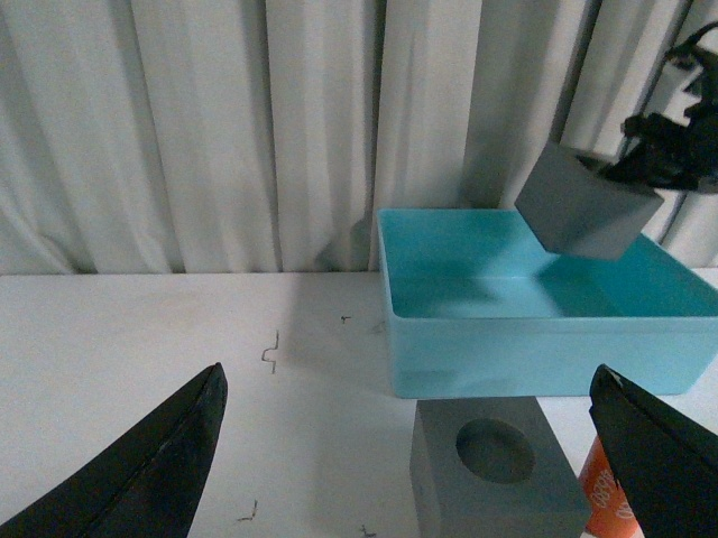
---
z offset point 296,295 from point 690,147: 248 mm
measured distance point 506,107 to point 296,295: 346 mm
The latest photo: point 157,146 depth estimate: 537 mm
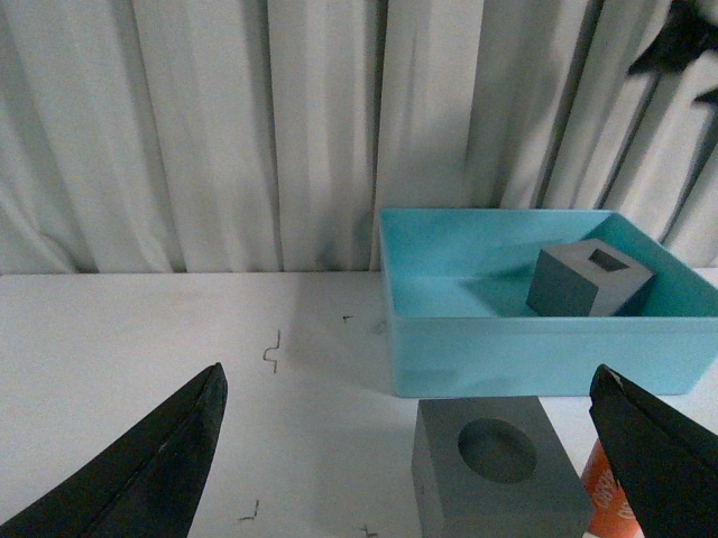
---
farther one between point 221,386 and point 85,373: point 85,373
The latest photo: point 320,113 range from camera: 502 mm
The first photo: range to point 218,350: 497 mm
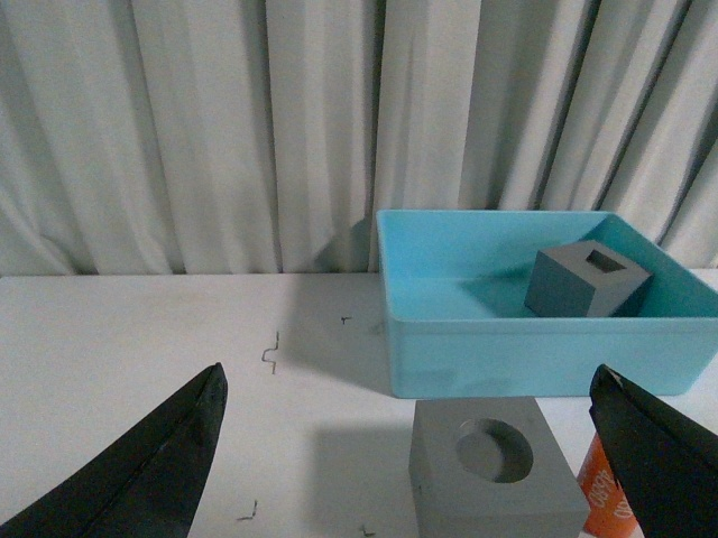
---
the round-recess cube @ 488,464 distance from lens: 300 mm
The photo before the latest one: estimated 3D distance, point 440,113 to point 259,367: 343 mm
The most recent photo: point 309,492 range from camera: 354 mm
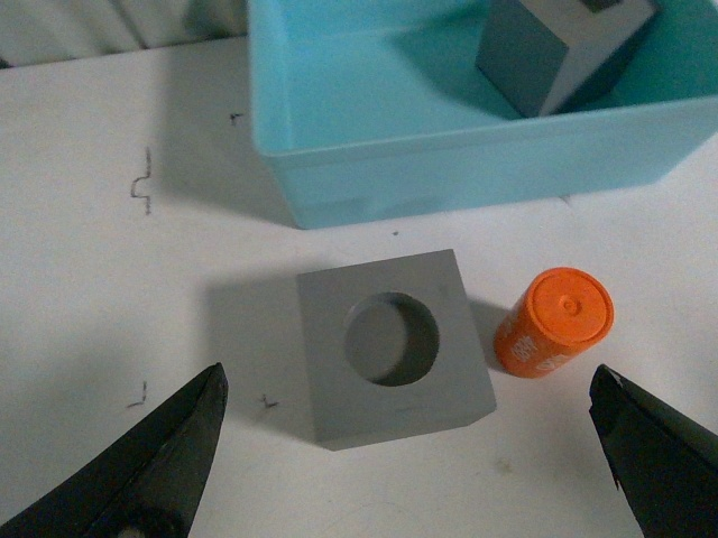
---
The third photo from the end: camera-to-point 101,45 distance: 464 mm
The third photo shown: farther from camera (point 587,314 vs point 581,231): point 581,231
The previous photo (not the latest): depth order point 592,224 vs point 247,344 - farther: point 592,224
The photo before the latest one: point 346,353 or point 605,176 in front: point 346,353
